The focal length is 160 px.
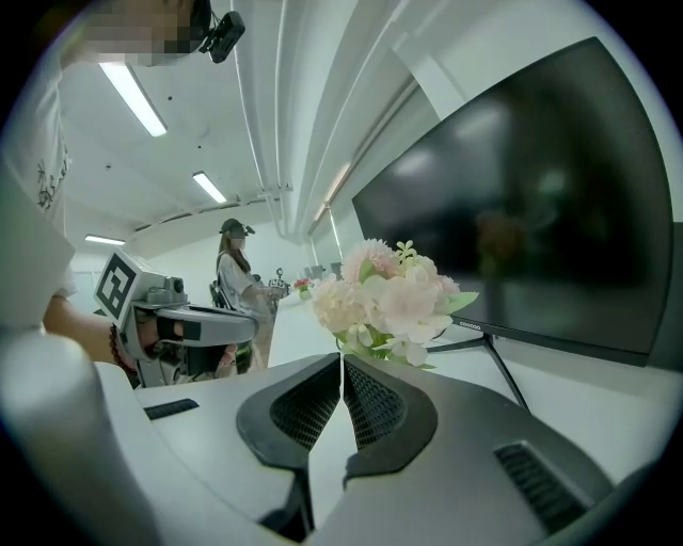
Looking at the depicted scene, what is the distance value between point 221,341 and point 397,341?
16.6cm

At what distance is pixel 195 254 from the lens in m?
3.34

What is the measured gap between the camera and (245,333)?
149 millimetres

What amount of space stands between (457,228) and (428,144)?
0.15 meters

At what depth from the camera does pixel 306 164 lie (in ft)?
4.31

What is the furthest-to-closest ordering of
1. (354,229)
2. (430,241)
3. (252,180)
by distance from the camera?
(252,180) → (354,229) → (430,241)

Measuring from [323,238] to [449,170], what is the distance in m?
2.44

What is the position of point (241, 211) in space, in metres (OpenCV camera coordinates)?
(-2.723, -1.646, 3.798)

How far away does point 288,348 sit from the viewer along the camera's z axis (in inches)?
22.76

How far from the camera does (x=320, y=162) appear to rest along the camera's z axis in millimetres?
1268

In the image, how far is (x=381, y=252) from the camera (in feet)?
0.50

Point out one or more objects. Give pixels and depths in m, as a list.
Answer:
- flowers (388, 300): 0.120 m

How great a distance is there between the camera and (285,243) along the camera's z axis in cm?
376.0

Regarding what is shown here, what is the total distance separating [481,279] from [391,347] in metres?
0.21

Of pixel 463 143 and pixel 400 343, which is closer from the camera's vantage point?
pixel 400 343

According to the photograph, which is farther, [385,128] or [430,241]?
[385,128]

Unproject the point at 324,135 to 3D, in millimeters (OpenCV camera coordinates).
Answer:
(-128, -1008, 975)

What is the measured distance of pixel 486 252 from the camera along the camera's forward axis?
0.19 meters
